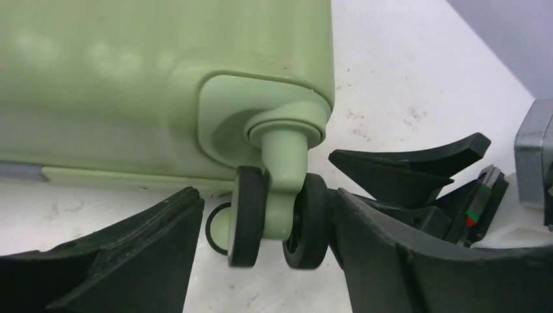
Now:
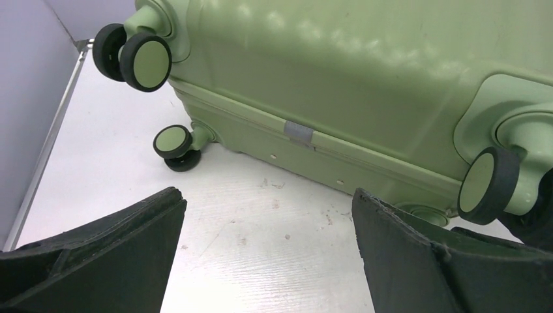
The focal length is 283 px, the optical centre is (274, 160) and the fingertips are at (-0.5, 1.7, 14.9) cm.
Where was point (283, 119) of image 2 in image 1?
out of view
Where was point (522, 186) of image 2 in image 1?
[277, 213]
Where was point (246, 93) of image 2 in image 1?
out of view
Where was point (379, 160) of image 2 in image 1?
[151, 181]
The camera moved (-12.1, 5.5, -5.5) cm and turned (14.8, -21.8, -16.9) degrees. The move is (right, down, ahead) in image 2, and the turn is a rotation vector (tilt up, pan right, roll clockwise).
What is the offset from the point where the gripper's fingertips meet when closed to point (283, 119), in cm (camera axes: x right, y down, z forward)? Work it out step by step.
Same point in image 1: out of view, so can't triangulate
Depth ≈ 29.9 cm
Right of the camera = (x - centre x) · depth / focal length = (283 - 274) · 29.9 / 283 = 1.0 cm
Down from the camera = (y - centre y) · depth / focal length = (119 - 160) · 29.9 / 283 = -4.3 cm
Offset = (right, down, depth) - fingertips = (1.0, -4.3, 29.9) - (-0.5, 1.7, 14.9) = (1.5, -6.0, 15.0) cm
Between the fingers? no
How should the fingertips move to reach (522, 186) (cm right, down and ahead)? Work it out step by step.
Same point in image 1: (277, 213)
Lens distortion: small
With the camera's turn undone = (277, 213) rotated by (-14.8, 21.8, 16.9) degrees = (364, 317)
Disparity in x = 364 - 522 = -158 px
Pixels from centre = 364 - 274 = 90 px
Depth = (focal length · move right - pixels from centre · move ahead) / disparity = (283 · (-12.1) - 90 · (-5.5)) / (-158) = (-3424.3 - (-495)) / (-158) = -2929.3 / (-158) = 18.5 cm
Right of the camera ≈ 16.5 cm
Down from the camera ≈ 1.8 cm
Offset = (right, down, depth) - fingertips = (16.5, 1.8, 18.5) - (-0.5, 1.7, 14.9) = (17.0, 0.1, 3.6) cm
Between the fingers? no
